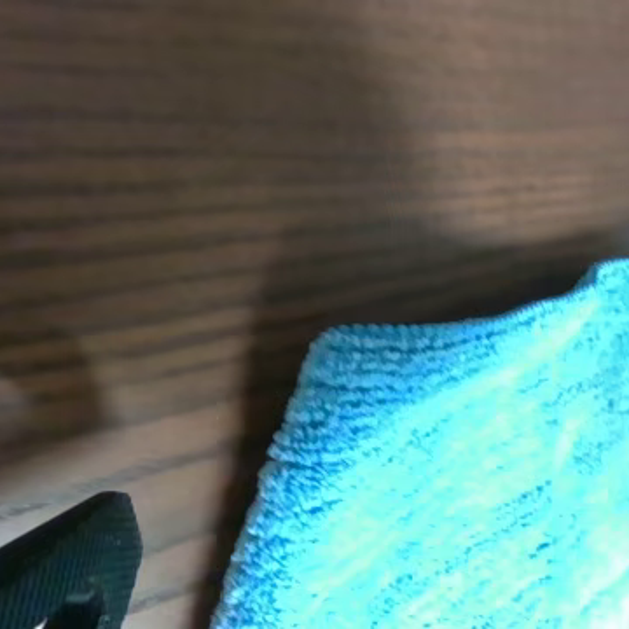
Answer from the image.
**Hey, is the fuzzy blue cloth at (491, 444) within 15 centimeters of your fingertips right now?**
yes

